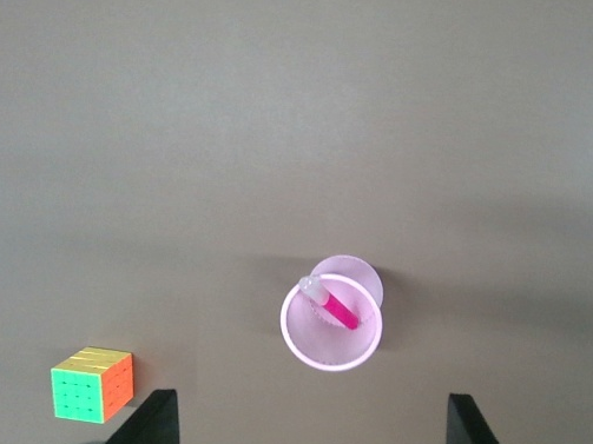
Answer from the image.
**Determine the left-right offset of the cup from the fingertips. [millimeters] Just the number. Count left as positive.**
-30

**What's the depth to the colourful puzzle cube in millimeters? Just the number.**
497

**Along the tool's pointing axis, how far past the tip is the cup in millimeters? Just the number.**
267

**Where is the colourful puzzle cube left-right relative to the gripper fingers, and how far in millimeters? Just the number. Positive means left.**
+263

